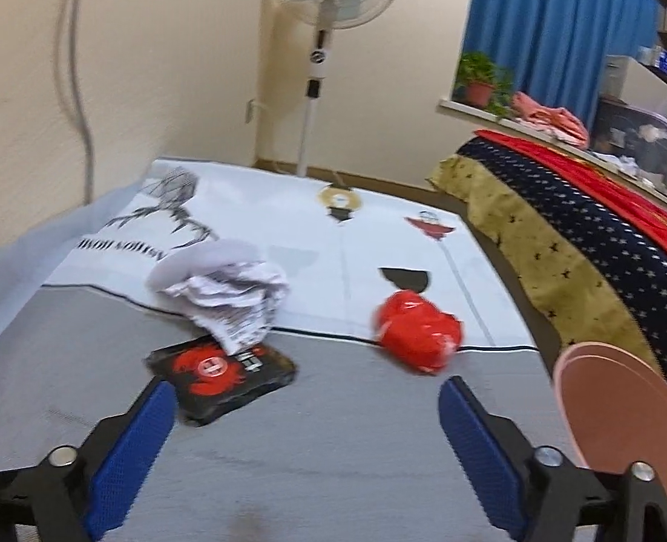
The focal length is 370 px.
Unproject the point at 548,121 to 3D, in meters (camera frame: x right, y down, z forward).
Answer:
(1.077, -0.741, 1.530)

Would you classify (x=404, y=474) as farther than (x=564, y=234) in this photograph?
No

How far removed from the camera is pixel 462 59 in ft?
5.095

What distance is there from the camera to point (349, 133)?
4.920ft

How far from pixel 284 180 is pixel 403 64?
1154mm

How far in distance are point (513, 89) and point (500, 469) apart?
2413 millimetres

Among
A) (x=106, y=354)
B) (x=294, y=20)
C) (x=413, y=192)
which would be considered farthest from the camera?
(x=413, y=192)

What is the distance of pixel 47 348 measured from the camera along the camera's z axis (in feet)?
0.679

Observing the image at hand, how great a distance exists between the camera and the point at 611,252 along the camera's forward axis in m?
0.459

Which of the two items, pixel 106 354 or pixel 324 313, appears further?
pixel 324 313

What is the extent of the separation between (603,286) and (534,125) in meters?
1.433

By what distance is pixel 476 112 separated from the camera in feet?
4.785

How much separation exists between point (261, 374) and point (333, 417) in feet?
0.183

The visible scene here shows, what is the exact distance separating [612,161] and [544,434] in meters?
2.152

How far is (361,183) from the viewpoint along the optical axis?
158.7 cm

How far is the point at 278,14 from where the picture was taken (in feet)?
4.022

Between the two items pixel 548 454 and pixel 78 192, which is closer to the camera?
pixel 548 454

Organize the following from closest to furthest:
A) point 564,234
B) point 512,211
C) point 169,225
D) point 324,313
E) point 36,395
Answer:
point 36,395
point 324,313
point 169,225
point 564,234
point 512,211

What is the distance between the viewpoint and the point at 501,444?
0.073 m

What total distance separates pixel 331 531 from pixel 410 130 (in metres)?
1.573

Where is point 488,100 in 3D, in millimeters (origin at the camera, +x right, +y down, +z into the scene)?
(787, -854, 1626)

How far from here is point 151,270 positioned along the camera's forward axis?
1.018 feet

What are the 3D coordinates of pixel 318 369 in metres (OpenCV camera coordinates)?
(-0.011, 0.070, 0.261)
